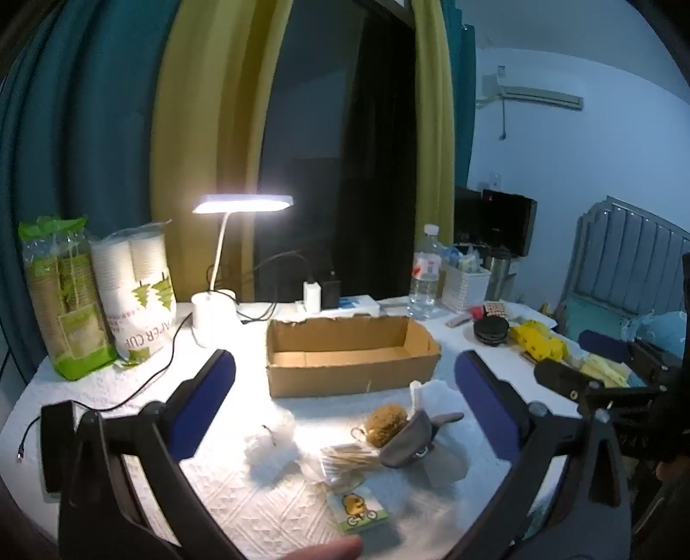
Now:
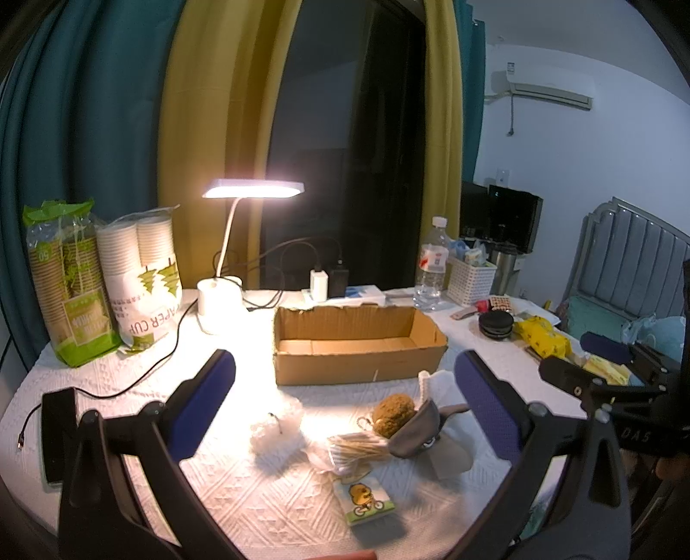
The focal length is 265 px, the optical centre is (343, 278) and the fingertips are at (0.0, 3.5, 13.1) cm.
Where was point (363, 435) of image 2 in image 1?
[356, 446]
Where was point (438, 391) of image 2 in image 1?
[430, 401]
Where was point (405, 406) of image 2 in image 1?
[397, 416]
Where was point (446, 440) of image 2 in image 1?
[440, 449]
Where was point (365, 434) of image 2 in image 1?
[358, 444]
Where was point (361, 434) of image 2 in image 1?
[353, 444]
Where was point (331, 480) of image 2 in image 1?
[325, 490]
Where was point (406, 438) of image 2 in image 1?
[397, 449]
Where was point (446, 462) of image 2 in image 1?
[440, 471]
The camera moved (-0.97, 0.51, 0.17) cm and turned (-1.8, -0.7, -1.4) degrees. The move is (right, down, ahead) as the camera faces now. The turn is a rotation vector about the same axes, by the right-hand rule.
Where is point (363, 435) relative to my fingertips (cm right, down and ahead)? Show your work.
Same point in image 1: (356, 446)
Lens distortion: too large to triangulate
Estimated depth ≈ 23.9 cm
Right of the camera ≈ 2.1 cm
Down from the camera ≈ 16.3 cm
Offset = (right, down, depth) - fingertips = (2.1, 16.3, 23.9) - (0.0, 3.5, 13.1) = (2.1, 12.8, 10.8) cm
Is that point where the fingertips would close? no
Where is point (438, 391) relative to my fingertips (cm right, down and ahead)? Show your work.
Same point in image 1: (430, 401)
Lens distortion: too large to triangulate
Estimated depth ≈ 26.2 cm
Right of the camera ≈ 10.6 cm
Down from the camera ≈ 12.6 cm
Offset = (right, down, depth) - fingertips = (10.6, 12.6, 26.2) - (0.0, 3.5, 13.1) = (10.6, 9.1, 13.1) cm
Is that point where the fingertips would close? no
